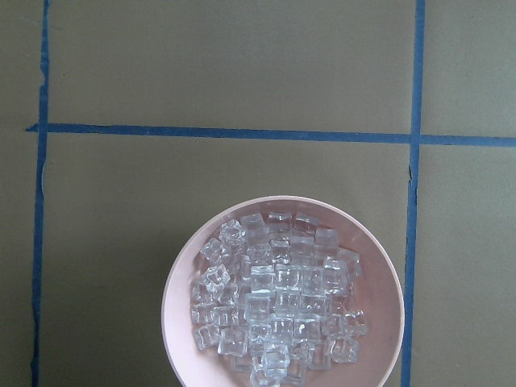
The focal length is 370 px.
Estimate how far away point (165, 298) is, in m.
0.308
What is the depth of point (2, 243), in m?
0.407
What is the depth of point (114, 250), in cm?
40.7
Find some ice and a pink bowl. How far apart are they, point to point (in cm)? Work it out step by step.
Ice: at (206, 336), depth ~ 35.3 cm
Pink bowl: at (379, 297), depth ~ 33.7 cm
Difference across the image ~ 16.4 cm
Depth difference = 35.3 - 33.7 = 1.6 cm
Straight-line distance = sqrt(difference across the image**2 + depth difference**2) = sqrt(16.4**2 + 1.6**2) = 16.5 cm
